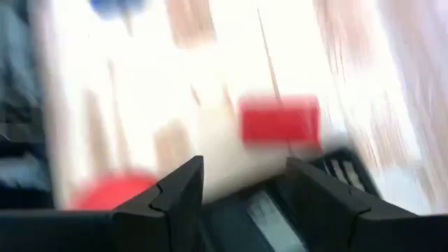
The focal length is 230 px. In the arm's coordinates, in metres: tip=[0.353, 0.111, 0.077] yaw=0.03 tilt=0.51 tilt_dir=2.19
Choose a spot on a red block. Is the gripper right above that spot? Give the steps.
Red block: pixel (281, 120)
Going straight down, the gripper lands at: (267, 154)
Offset right in the image ≈ 0.012 m
Offset up in the image ≈ 0.029 m
Image right, in the arm's axes = (cos(yaw), sin(yaw)) = (cos(0.03), sin(0.03)) = (1.000, 0.030)
Image up, in the arm's axes = (-sin(yaw), cos(yaw)) = (-0.030, 1.000)
Move = offset right × image right + offset up × image up = 0.012 × (1.000, 0.030) + 0.029 × (-0.030, 1.000) = (0.011, 0.029) m
Target = tip + move = (0.353, 0.111) + (0.011, 0.029) = (0.364, 0.140) m
Distance to move = √(0.011² + 0.029²) = 0.031 m
Lined up (within 0.02 m)? 0.031 ≥ 0.02, so no
